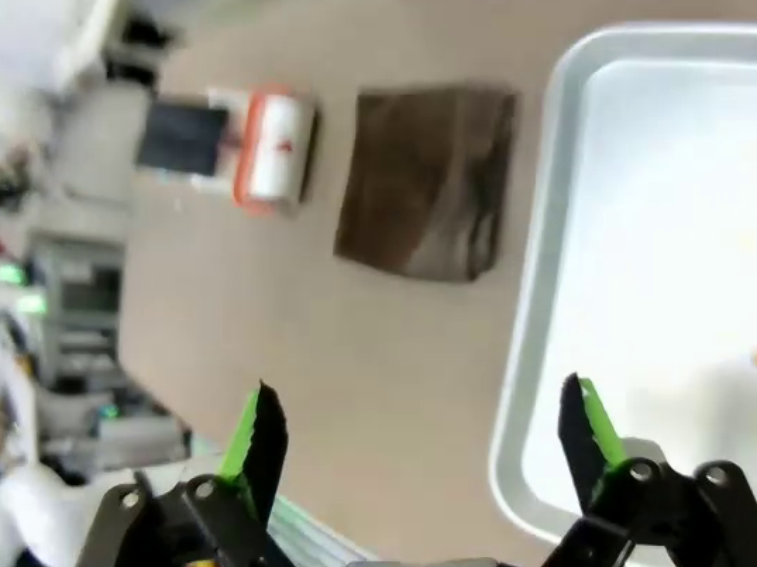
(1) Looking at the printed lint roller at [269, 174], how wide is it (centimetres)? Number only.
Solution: 6.9
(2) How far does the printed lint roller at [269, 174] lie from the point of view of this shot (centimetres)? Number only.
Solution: 49.7
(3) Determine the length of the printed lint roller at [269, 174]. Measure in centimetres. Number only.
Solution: 12.8
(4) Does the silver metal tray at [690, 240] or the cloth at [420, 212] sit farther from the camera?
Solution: cloth
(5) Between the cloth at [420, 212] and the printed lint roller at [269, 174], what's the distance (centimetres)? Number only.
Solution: 17.1
